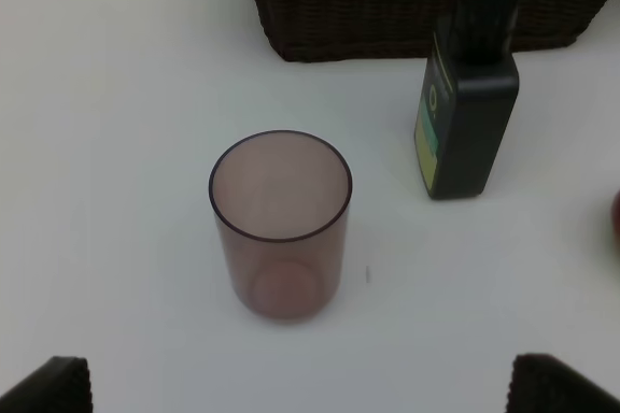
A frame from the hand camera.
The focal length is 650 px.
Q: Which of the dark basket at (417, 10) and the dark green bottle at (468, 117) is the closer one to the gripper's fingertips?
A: The dark green bottle.
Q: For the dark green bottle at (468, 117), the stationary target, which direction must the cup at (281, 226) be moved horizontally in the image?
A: Right.
